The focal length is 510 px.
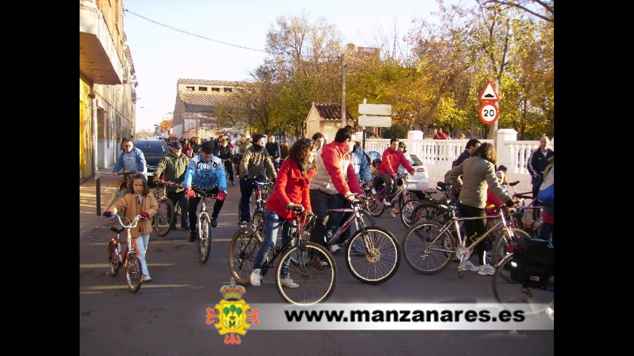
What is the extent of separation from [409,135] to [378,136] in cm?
1289

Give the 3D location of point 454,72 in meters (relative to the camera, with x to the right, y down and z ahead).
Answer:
(3.98, -3.06, 14.67)

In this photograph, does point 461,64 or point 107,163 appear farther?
point 107,163

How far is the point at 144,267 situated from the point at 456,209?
13.7 ft

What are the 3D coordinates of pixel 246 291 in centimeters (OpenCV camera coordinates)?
(-81, 131, 588)

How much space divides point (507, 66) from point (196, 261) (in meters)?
5.31

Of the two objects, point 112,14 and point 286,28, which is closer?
point 286,28

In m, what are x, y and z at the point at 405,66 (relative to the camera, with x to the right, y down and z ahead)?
(4.54, -5.75, 26.11)

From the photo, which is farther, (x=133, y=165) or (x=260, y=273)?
(x=133, y=165)

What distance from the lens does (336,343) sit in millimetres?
4371

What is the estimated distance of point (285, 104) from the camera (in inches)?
1492

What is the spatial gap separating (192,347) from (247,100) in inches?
1660

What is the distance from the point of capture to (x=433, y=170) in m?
18.2

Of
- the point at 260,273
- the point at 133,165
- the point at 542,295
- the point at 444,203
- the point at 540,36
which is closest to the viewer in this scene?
the point at 540,36

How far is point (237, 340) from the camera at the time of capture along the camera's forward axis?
4457mm

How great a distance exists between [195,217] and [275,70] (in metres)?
30.9

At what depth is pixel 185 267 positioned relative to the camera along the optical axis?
7.04 m

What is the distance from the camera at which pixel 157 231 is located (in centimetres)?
941

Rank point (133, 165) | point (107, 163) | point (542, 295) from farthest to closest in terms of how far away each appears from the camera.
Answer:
point (107, 163) → point (133, 165) → point (542, 295)

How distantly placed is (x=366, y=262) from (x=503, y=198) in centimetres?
179

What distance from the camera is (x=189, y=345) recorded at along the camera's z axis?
433cm

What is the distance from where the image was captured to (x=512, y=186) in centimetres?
935

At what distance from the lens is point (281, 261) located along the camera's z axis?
5.38 m
